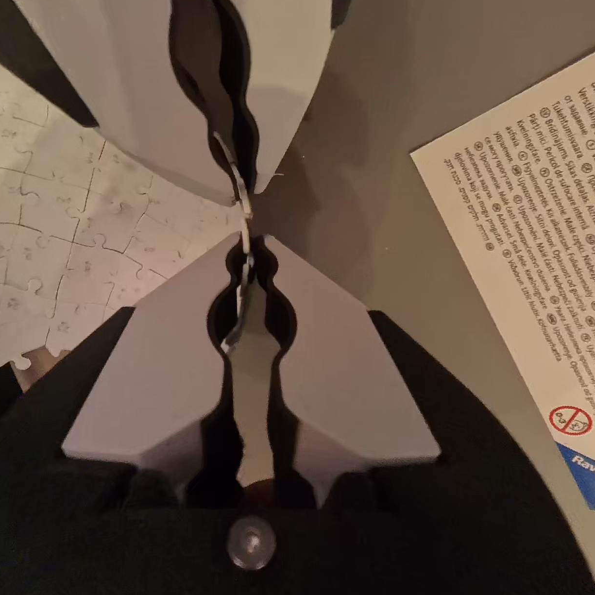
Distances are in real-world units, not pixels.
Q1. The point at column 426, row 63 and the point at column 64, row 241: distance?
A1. They're about 159 mm apart.

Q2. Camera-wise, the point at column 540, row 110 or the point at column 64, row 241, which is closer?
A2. I'd say the point at column 540, row 110.

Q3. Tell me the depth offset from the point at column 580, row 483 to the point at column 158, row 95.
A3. Roughly -82 mm.

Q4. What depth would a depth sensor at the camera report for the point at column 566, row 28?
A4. It's about 118 mm away.

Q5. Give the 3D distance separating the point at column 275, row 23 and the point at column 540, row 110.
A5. approx 90 mm

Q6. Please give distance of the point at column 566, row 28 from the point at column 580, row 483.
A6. Looks like 155 mm.

